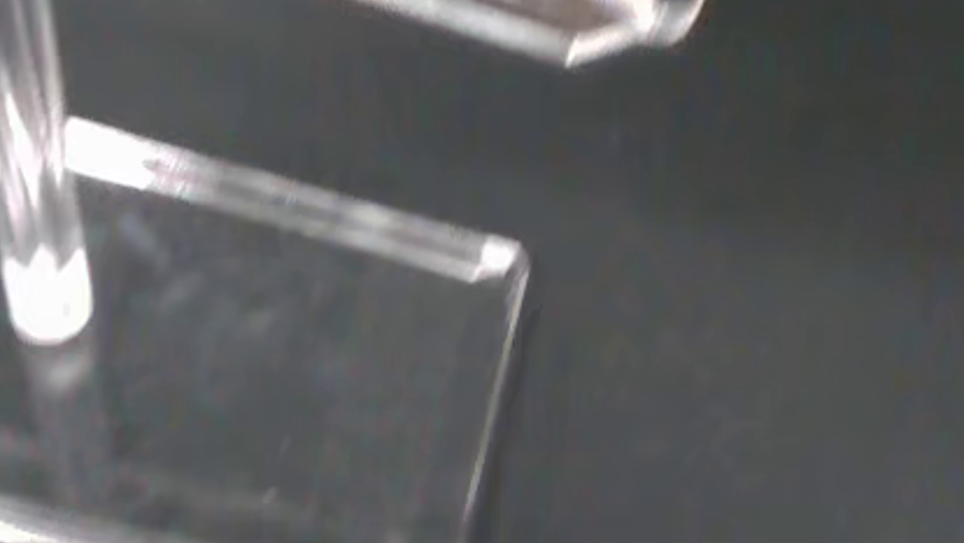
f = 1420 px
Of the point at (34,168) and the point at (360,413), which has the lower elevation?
The point at (360,413)
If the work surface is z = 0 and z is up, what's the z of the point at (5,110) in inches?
3.3 in
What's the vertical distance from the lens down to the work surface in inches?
11.9 in
